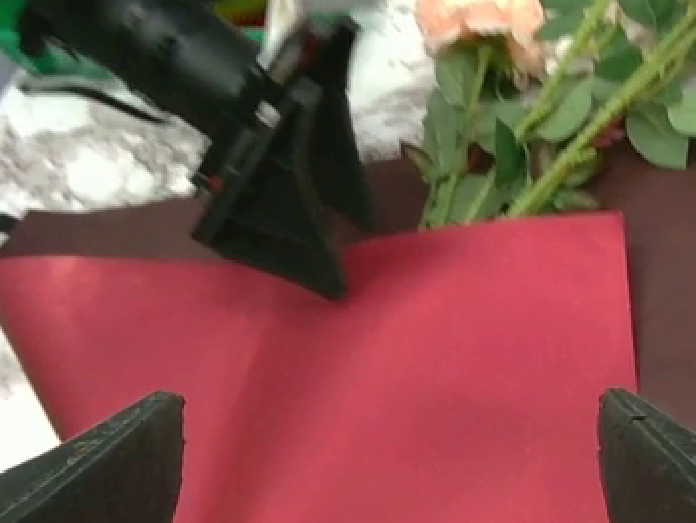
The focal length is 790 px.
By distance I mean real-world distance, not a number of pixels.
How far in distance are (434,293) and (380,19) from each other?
0.901ft

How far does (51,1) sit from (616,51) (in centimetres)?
28.2

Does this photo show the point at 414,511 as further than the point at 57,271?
No

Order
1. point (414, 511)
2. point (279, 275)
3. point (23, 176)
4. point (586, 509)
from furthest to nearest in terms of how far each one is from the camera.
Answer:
point (23, 176) > point (279, 275) > point (414, 511) > point (586, 509)

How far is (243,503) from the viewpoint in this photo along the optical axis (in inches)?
16.96

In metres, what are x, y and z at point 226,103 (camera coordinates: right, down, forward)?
(-0.059, -0.078, 0.404)

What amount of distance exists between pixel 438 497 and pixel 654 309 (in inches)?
5.77

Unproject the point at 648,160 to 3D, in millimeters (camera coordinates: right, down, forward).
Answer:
(172, -58, 443)

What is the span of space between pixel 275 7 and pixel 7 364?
35.8 centimetres

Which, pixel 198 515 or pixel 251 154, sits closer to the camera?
pixel 251 154

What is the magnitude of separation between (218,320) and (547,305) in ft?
0.64

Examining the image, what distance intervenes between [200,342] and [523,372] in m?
0.19

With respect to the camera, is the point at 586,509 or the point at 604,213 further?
the point at 604,213

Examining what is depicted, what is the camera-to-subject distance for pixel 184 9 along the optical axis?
0.40m

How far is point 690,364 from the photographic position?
37.2 centimetres

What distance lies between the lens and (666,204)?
423mm

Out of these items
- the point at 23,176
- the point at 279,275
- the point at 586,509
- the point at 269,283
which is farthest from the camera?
the point at 23,176

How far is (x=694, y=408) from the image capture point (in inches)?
14.19

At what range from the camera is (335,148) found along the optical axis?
0.49 metres

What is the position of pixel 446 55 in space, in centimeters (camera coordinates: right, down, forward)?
(6.1, -12.5, 48.6)

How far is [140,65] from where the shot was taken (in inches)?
15.87

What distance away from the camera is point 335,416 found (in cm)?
42.8

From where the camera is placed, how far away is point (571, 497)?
36.3 centimetres
